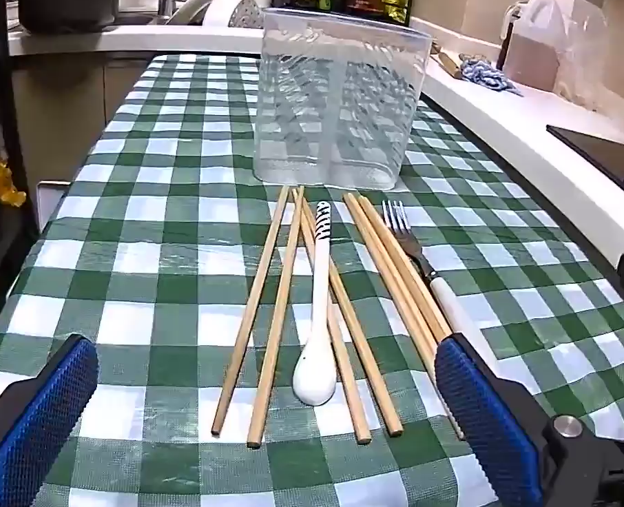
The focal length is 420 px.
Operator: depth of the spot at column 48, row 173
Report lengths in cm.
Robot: The depth is 82.5 cm.
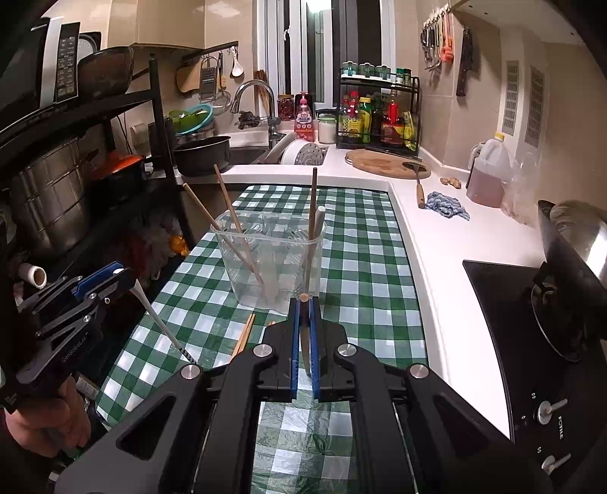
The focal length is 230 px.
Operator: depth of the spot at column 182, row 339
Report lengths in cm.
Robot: The depth is 32.2 cm.
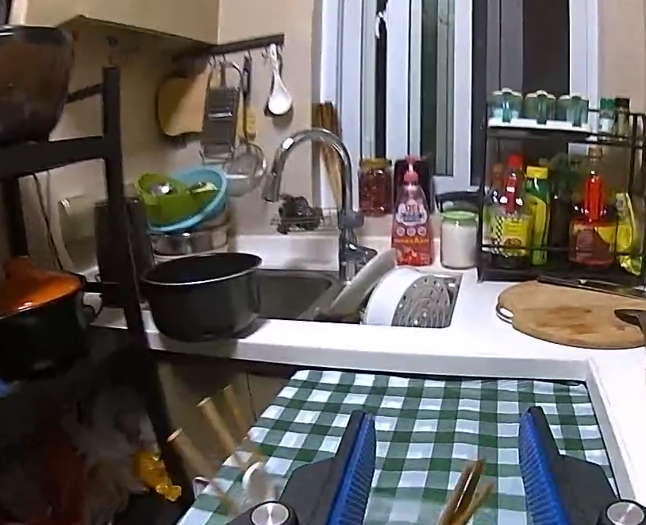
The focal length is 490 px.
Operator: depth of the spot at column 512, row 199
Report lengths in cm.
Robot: The depth is 104.8 cm.
